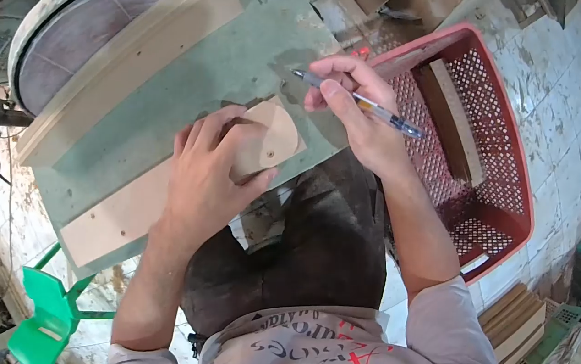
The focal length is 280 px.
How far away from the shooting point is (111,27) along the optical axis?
224 mm

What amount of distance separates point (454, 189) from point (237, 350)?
88.8cm

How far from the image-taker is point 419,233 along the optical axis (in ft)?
0.987

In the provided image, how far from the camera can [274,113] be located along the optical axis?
0.293m

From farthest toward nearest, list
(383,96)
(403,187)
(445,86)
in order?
(445,86) → (403,187) → (383,96)

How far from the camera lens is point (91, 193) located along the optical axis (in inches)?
12.96

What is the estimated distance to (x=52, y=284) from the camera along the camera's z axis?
704 mm

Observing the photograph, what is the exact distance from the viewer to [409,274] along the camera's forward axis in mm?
361

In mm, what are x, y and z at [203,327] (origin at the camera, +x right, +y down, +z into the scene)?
(-144, 269, 448)

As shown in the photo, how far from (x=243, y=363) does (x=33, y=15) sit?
0.422 metres

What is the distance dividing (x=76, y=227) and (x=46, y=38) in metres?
0.273

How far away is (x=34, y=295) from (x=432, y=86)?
5.431 ft

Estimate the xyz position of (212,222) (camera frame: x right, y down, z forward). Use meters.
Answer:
(-0.073, 0.039, 0.257)

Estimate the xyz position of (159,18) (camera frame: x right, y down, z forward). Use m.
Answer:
(-0.129, -0.169, 0.233)

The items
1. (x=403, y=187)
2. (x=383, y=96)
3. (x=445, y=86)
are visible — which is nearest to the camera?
(x=383, y=96)

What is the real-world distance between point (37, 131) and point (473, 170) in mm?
1045

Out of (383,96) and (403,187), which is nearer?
(383,96)

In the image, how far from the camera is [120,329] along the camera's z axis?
0.266 m

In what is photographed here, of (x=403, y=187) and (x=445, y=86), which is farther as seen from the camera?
(x=445, y=86)

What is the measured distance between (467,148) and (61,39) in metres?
0.967

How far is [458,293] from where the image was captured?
307 mm

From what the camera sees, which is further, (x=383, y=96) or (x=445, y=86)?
(x=445, y=86)

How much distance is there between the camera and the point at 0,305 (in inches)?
37.55
